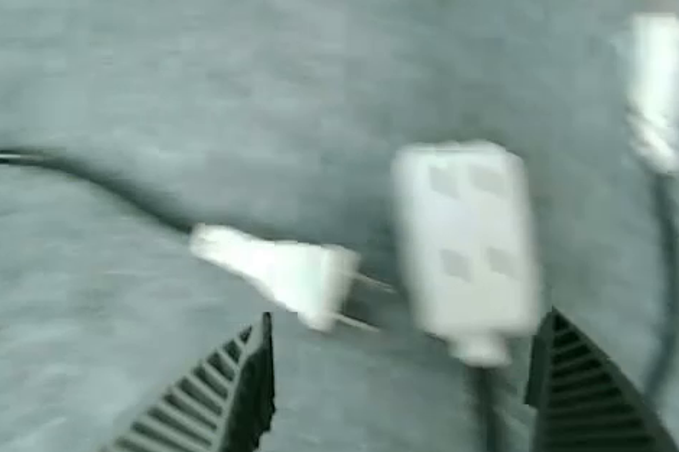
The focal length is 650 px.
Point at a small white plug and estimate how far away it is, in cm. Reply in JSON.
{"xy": [666, 45], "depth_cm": 17.2}
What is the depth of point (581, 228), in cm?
17.3
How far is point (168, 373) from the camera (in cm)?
16.5
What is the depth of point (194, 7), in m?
0.168
